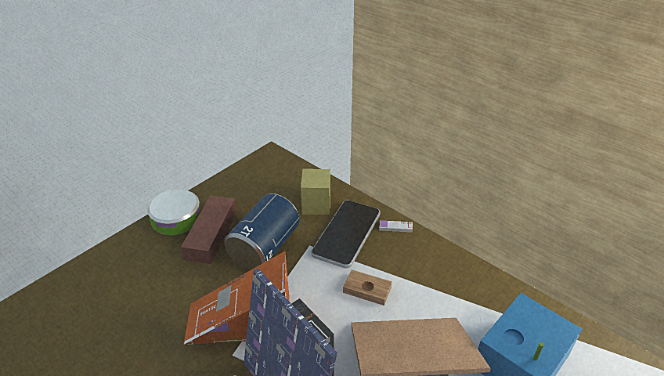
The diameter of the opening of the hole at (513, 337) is 0.024 metres.
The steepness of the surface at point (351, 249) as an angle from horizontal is 0°.
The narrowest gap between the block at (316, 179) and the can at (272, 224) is 0.040 metres.
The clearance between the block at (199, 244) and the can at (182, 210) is 0.007 metres.
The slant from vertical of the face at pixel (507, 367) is 0°.
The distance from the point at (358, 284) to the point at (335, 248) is 0.085 metres.
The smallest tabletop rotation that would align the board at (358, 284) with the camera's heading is 68°.
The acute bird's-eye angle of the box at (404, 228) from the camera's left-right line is 5°.
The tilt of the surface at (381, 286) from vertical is 90°.
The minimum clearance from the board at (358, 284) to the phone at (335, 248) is 0.014 metres.
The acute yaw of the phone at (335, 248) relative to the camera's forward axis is 25°.
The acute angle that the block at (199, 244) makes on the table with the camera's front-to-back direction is 12°.
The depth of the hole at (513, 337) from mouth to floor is 0.005 metres.
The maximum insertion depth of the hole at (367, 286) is 0.009 metres.
